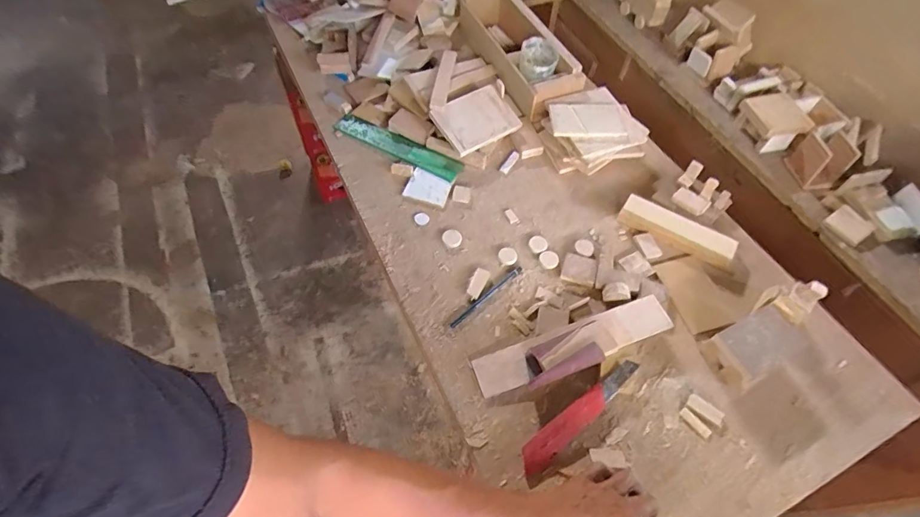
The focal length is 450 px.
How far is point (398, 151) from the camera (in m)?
0.785
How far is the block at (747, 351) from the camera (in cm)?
57.0
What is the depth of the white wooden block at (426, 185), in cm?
75.8
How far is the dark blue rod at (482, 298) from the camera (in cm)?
63.6
